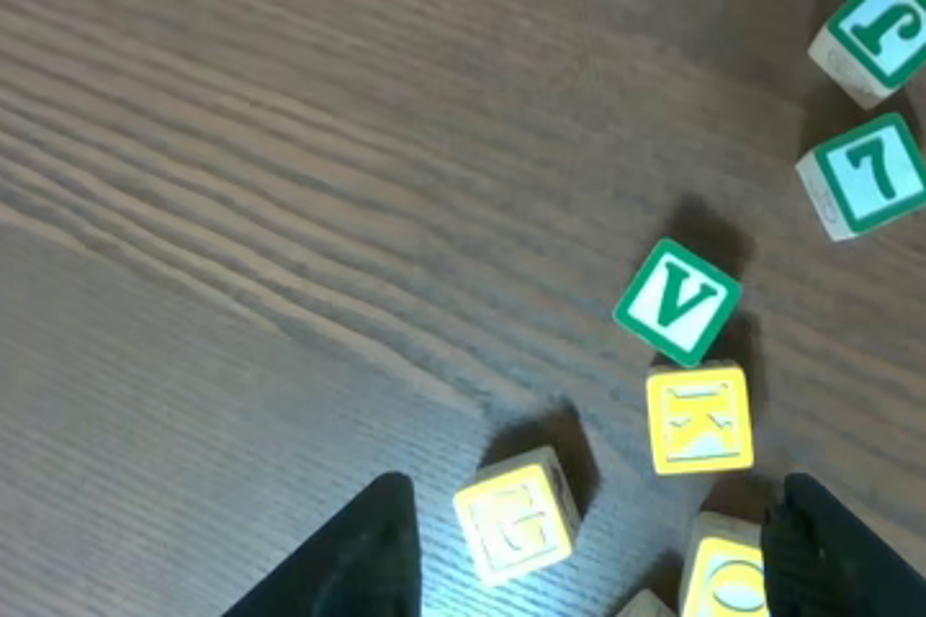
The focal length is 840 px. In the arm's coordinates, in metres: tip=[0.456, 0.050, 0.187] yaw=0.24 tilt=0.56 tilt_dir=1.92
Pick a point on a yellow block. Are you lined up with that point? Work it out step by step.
Yellow block: at (695, 397)
Where the gripper would land: (616, 382)
Error right in the picture ≈ 0.025 m
Error up in the picture ≈ -0.002 m
Picture right, in the arm's axes = (cos(yaw), sin(yaw)) = (cos(0.24), sin(0.24)) = (0.971, 0.238)
Picture up, in the arm's axes = (-sin(yaw), cos(yaw)) = (-0.238, 0.971)
Move = error right × picture right + error up × picture up = 0.025 × (0.971, 0.238) + (-0.002) × (-0.238, 0.971) = (0.025, 0.004) m
New position = tip + move = (0.456, 0.050) + (0.025, 0.004) = (0.481, 0.054) m
Distance to move = √(0.025² + 0.004²) = 0.025 m
Lined up (within 0.02 m)? 0.025 ≥ 0.02, so no
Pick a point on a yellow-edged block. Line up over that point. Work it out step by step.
Yellow-edged block: at (518, 512)
Where the gripper would land: (616, 382)
Error right in the picture ≈ -0.029 m
Error up in the picture ≈ -0.038 m
Picture right, in the arm's axes = (cos(yaw), sin(yaw)) = (cos(0.24), sin(0.24)) = (0.971, 0.238)
Picture up, in the arm's axes = (-sin(yaw), cos(yaw)) = (-0.238, 0.971)
Move = error right × picture right + error up × picture up = -0.029 × (0.971, 0.238) + (-0.038) × (-0.238, 0.971) = (-0.019, -0.044) m
New position = tip + move = (0.456, 0.050) + (-0.019, -0.044) = (0.437, 0.006) m
Distance to move = √((-0.019)² + (-0.044)²) = 0.048 m
Lined up already (within 0.02 m)? 0.048 ≥ 0.02, so no
